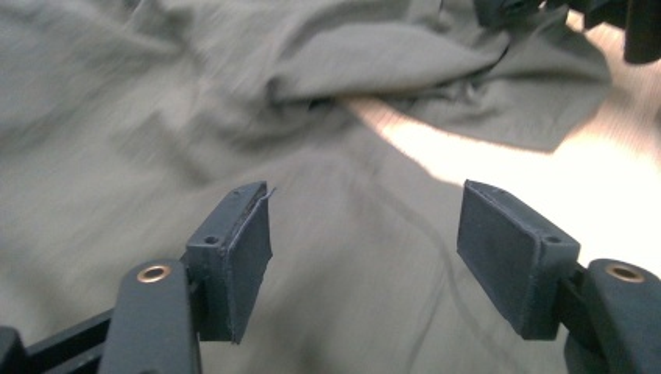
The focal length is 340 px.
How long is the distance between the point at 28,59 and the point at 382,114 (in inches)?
10.21

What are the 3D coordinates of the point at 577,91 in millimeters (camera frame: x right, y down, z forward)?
(200, -78, 273)

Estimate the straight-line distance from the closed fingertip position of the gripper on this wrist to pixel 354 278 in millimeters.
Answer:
73

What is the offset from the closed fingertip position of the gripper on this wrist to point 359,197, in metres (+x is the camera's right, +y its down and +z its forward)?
(0.007, -0.001, 0.091)

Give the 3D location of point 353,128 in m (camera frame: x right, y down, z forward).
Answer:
(0.015, -0.041, 0.238)

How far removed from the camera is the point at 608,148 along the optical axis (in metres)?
0.25

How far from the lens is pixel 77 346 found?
0.06 metres

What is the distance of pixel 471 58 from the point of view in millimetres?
274

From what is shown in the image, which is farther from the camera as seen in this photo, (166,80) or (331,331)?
(166,80)

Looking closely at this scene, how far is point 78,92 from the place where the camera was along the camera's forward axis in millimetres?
230

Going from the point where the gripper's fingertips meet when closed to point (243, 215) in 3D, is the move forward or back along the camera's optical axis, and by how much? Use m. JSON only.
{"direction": "back", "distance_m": 0.030}

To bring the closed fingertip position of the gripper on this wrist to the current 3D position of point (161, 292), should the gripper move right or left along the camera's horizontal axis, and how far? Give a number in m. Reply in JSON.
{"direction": "left", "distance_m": 0.040}

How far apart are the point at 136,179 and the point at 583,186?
287 mm

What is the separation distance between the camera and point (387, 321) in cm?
16.4

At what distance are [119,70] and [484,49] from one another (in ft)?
0.96

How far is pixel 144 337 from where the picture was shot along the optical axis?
0.05 meters

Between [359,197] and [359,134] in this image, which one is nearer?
[359,197]

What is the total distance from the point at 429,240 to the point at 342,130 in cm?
9.6

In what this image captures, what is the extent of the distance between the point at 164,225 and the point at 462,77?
0.793 feet

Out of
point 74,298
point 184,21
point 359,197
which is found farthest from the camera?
point 184,21

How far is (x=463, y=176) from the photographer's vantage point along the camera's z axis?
222 mm

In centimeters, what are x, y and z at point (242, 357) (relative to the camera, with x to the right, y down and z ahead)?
(-3.9, 7.6, 14.9)

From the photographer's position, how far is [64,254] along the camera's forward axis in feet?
0.55

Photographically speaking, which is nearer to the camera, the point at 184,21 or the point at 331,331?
the point at 331,331

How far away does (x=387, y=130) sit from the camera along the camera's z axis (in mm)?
239

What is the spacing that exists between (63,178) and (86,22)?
161 mm

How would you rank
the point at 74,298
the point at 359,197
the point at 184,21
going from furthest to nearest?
the point at 184,21 → the point at 359,197 → the point at 74,298
